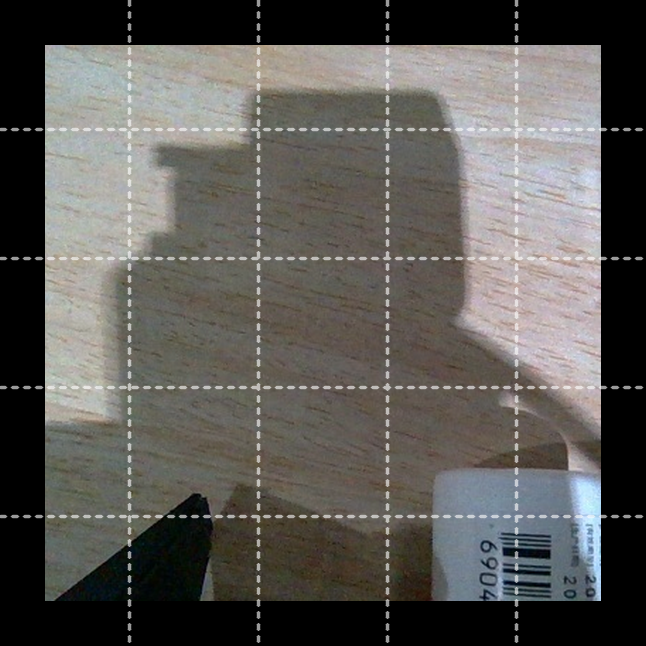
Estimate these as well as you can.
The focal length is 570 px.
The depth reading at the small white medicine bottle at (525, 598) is 81 millimetres.
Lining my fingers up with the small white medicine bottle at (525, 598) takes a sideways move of 12 millimetres right.
